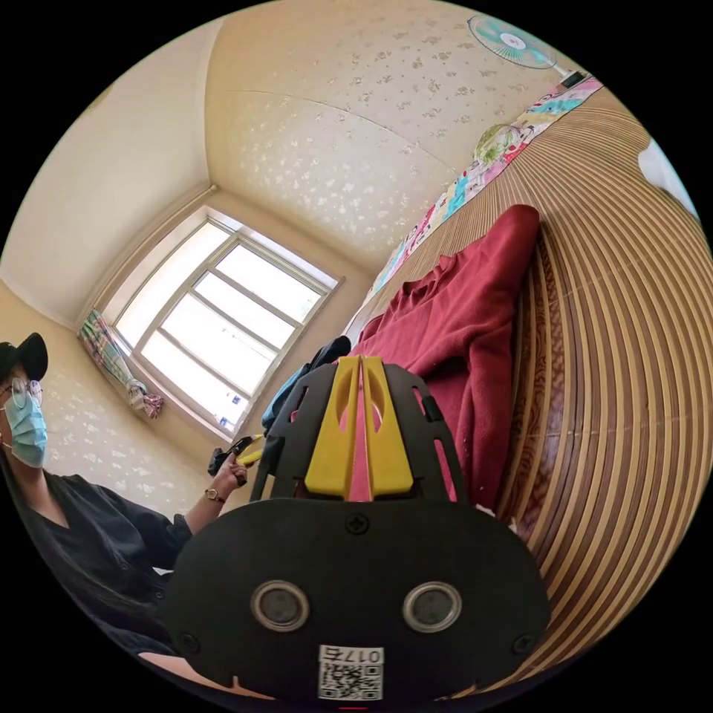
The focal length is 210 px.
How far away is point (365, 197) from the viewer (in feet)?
4.194

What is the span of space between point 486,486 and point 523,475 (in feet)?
0.068

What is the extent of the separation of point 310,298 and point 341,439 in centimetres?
209.6

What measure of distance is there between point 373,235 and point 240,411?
1878mm

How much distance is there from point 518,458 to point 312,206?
6.971 feet

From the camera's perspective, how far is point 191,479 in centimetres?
120.6

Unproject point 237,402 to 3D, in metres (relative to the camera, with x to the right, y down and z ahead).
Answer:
(-0.999, 0.316, 1.582)

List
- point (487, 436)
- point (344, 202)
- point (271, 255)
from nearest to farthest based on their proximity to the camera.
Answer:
point (487, 436) < point (344, 202) < point (271, 255)

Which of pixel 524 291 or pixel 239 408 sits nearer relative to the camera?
pixel 524 291

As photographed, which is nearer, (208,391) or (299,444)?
(299,444)

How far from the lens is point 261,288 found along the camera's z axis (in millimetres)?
1857

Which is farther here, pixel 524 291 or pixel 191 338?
pixel 191 338

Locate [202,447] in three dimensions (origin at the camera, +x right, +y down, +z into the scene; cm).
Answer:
(-122.2, 66.2, 132.1)

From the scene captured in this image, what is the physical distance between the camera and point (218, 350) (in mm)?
1620

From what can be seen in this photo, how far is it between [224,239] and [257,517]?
268.7 centimetres

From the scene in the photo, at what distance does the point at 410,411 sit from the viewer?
3.27 inches

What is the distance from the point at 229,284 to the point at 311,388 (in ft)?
7.230

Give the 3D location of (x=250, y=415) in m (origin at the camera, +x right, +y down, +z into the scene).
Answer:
(-0.840, 0.407, 1.520)

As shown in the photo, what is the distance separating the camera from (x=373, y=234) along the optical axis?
157.9 centimetres

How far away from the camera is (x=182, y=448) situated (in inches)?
49.14

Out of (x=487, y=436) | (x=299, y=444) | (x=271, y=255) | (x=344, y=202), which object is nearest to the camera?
(x=299, y=444)

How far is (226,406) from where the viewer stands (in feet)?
5.072

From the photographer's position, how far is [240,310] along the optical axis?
174.6 centimetres
